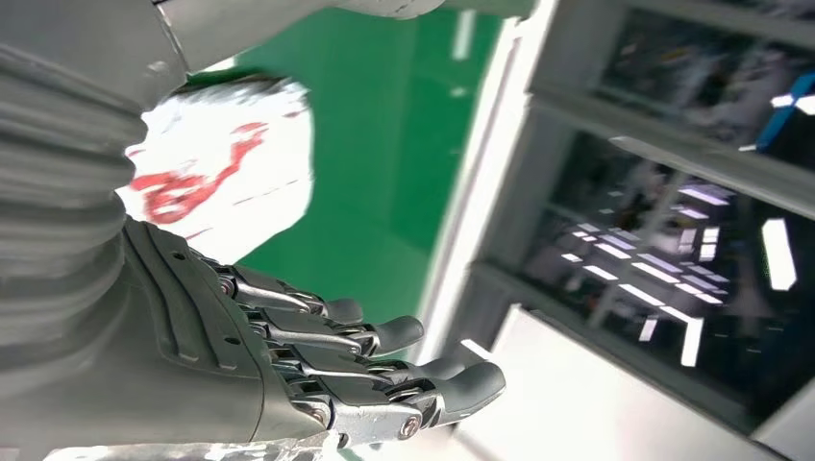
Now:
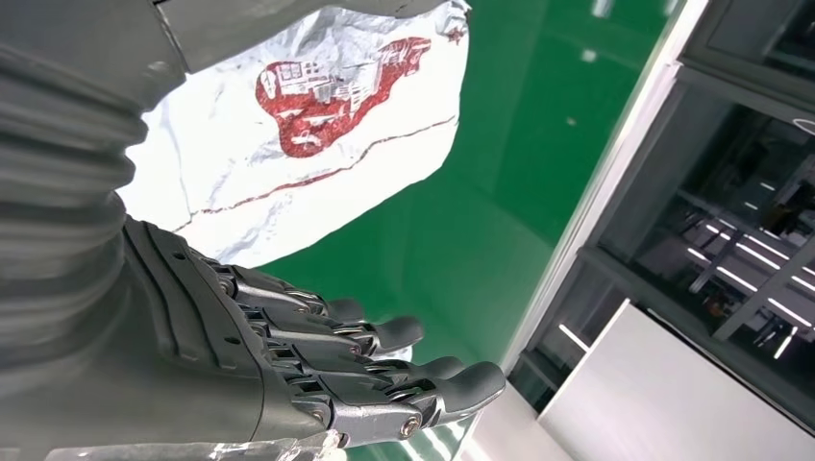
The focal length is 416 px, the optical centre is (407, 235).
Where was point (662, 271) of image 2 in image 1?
[544, 276]
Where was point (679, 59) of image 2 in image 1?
[525, 92]
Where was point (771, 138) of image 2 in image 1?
[608, 154]
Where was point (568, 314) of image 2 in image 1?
[471, 327]
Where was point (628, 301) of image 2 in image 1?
[516, 305]
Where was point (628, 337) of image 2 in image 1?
[523, 340]
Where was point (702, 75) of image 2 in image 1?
[546, 105]
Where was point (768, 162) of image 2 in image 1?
[611, 174]
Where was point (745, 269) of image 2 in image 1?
[606, 265]
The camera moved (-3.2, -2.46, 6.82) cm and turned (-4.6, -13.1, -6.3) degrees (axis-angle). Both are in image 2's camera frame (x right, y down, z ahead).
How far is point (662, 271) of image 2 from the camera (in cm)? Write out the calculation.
Same point in image 1: (544, 276)
Lens distortion: small
Without the rotation = (544, 276) rotated by (4.6, 13.1, 6.3) degrees = (654, 267)
Disparity in x = 654 − 662 = -8 px, too small to triangulate
Depth by eye ≈ 281.0 cm
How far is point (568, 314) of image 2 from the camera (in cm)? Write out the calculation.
Same point in image 1: (471, 327)
Lens distortion: small
Without the rotation = (471, 327) rotated by (4.6, 13.1, 6.3) degrees = (562, 309)
Disparity in x = 562 − 568 = -6 px, too small to triangulate
Depth by eye ≈ 320.6 cm
